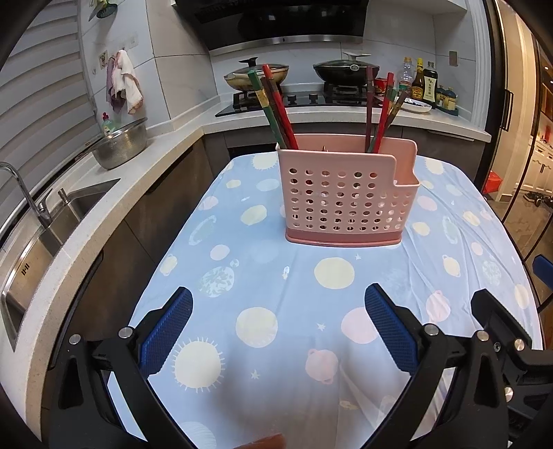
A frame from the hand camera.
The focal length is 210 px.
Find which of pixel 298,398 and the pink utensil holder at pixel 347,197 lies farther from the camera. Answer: My answer is the pink utensil holder at pixel 347,197.
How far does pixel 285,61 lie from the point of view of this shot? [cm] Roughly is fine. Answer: That's 98 centimetres.
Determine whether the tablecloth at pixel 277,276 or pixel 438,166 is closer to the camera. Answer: The tablecloth at pixel 277,276, by the look of it.
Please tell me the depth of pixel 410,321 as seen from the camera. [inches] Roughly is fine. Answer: The camera is 3 inches from pixel 410,321.
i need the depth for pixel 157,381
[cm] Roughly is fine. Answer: 17 centimetres from the camera.
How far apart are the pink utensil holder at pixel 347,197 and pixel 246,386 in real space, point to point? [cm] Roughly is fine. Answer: About 24 centimetres, straight-line.
